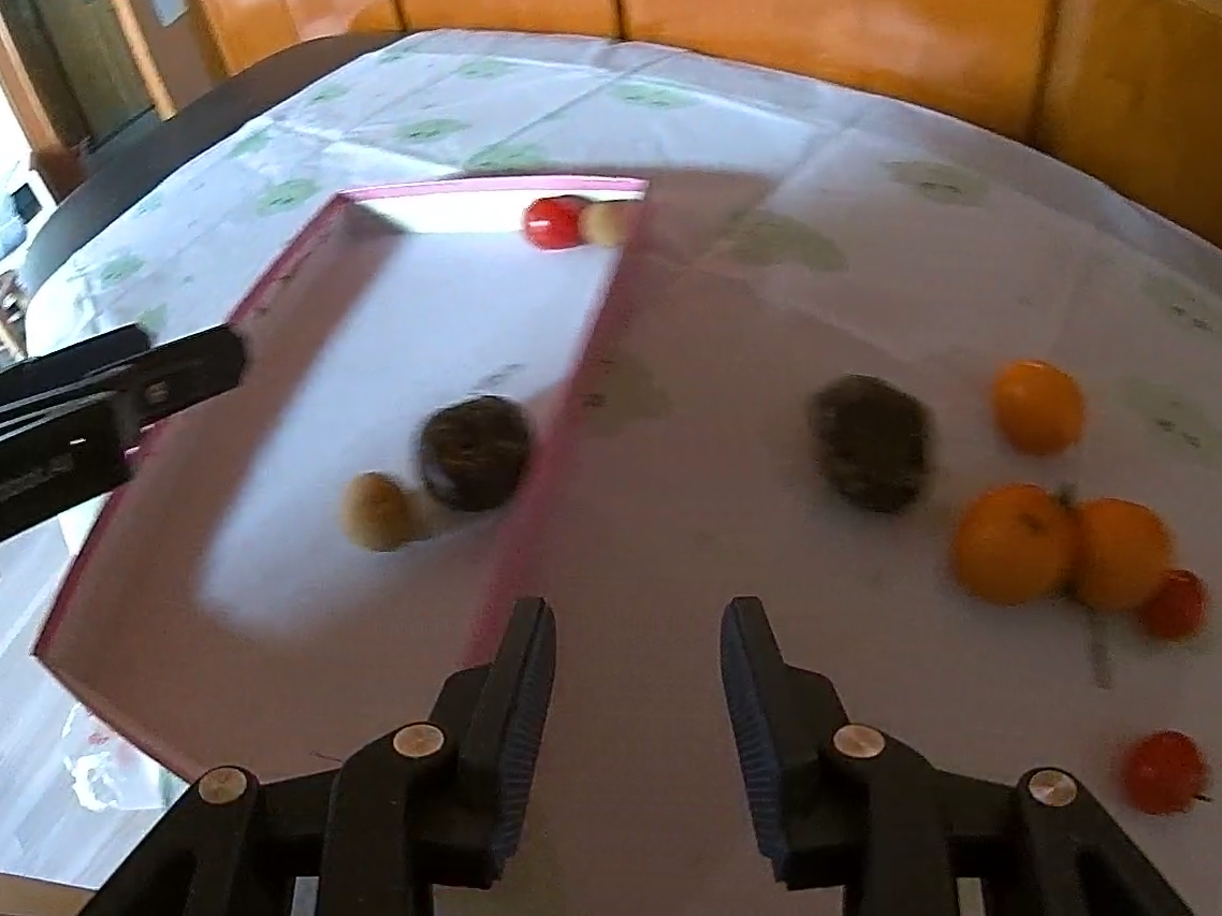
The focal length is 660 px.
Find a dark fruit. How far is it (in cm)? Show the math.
Position in the image: (475, 448)
Edge pixels: (419, 453), (529, 453)
Size in pixels = 529 − 419 = 110 px
True size ≈ 3.7 cm
Depth = focal length × true size / size in pixels = 660 × 3.7 / 110 = 22.2 cm
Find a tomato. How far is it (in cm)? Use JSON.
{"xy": [1154, 768], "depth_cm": 13.4}
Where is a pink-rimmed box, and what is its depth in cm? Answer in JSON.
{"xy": [218, 618], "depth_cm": 20.6}
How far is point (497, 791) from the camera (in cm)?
7.0
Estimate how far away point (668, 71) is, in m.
0.45
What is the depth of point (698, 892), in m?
0.15
